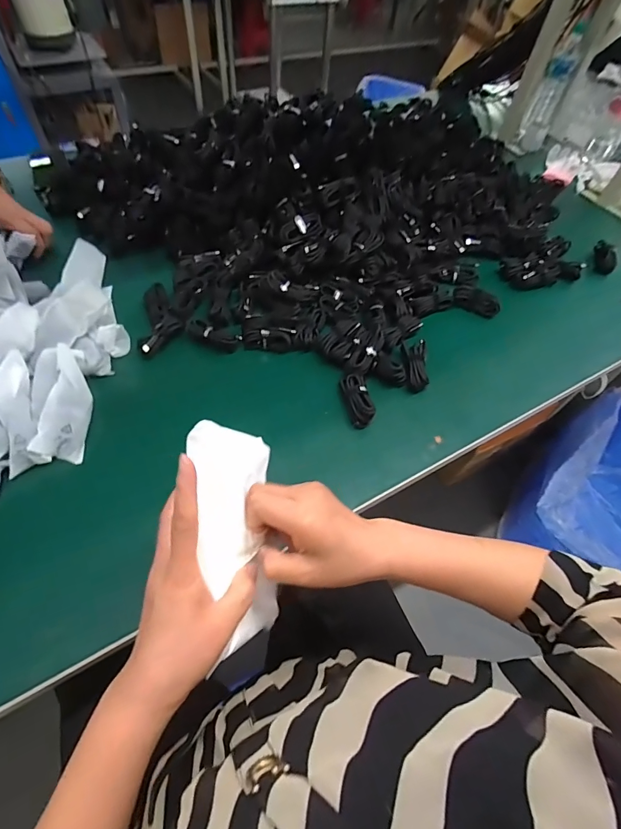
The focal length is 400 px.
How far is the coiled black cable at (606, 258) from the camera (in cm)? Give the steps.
Edge pixels: (603, 240), (603, 276)
True size ≈ 6.9 cm
Size in pixels = 276 - 240 = 36 px
Distance = focal length · true size / size in pixels = 400 · 6.9 / 36 = 76.7 cm
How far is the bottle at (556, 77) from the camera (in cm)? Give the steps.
Edge pixels: (583, 18), (522, 152)
True size ≈ 37.3 cm
Size in pixels = √((583 - 522)² + (152 - 18)²) = 147 px
Distance = focal length · true size / size in pixels = 400 · 37.3 / 147 = 101.5 cm
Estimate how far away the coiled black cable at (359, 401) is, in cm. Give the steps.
Edge pixels: (346, 374), (366, 426)
True size ≈ 7.6 cm
Size in pixels = √((366 - 346)² + (426 - 374)²) = 56 px
Distance = focal length · true size / size in pixels = 400 · 7.6 / 56 = 54.3 cm
